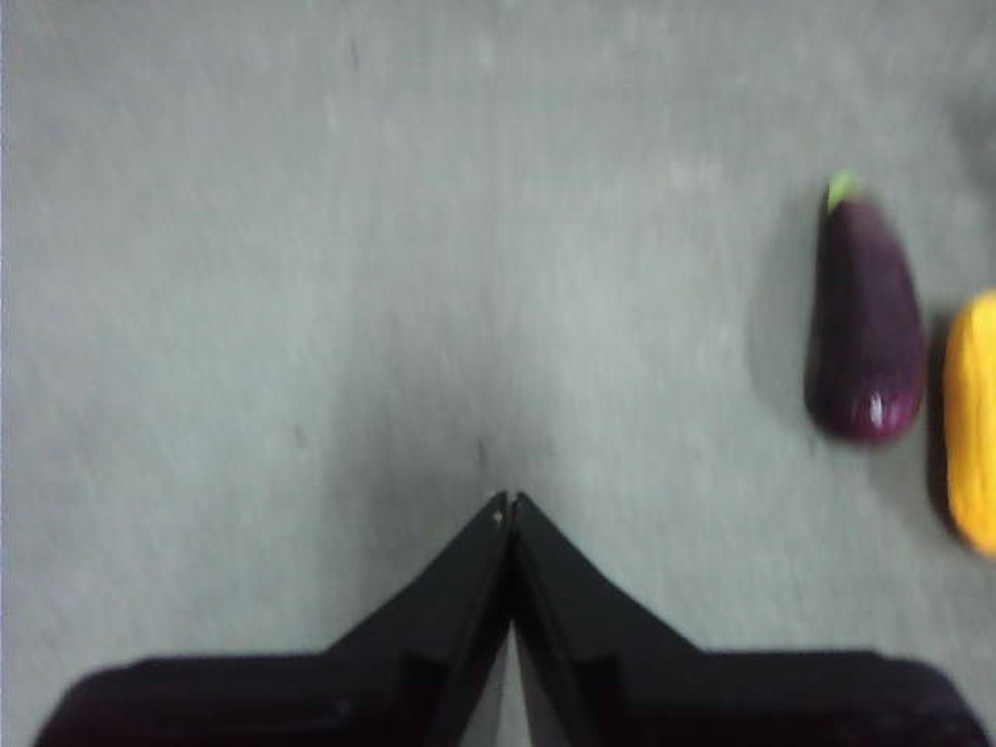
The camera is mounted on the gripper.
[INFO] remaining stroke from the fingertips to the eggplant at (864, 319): 20 cm
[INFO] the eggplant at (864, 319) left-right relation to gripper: right
